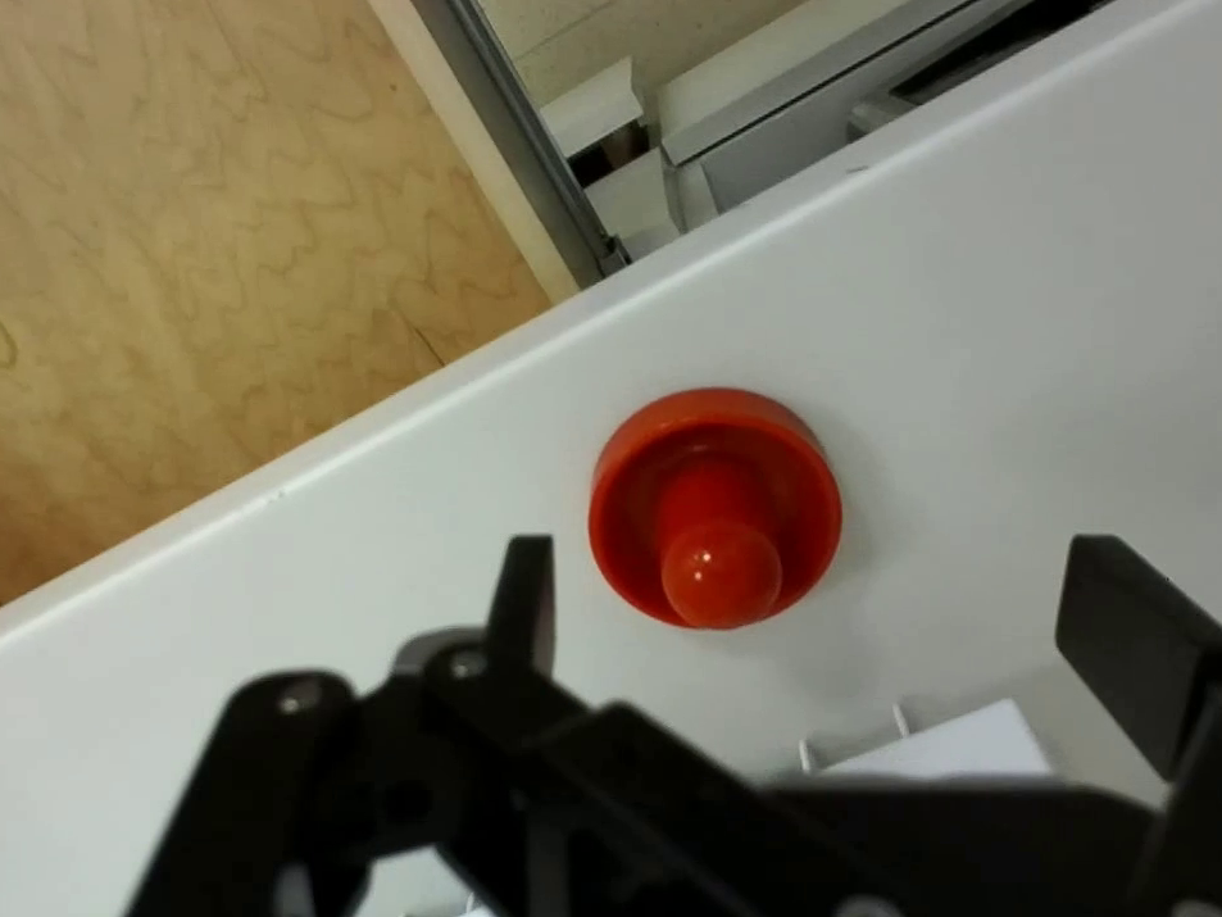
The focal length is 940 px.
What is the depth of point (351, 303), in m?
0.434
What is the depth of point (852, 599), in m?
0.312
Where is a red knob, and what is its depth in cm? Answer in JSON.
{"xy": [716, 514], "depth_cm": 26.4}
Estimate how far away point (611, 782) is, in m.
0.087
